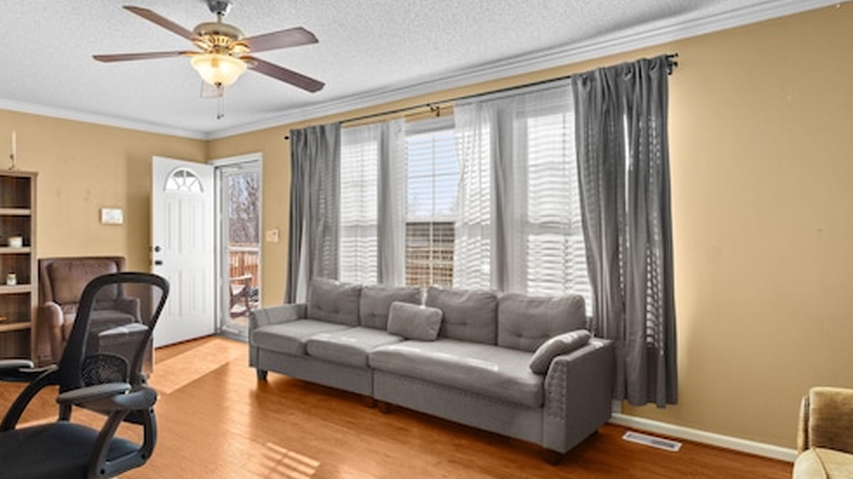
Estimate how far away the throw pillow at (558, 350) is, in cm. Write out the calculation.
Edge pixels: (531, 371), (588, 330)
Physical size: about 40.5 cm
Size in pixels = sqrt((588 - 531)^2 + (371 - 330)^2) = 70 px
Focal length: about 510 px
Distance from the camera = focal length * physical size / size in pixels = 510 * 40.5 / 70 = 295.1 cm
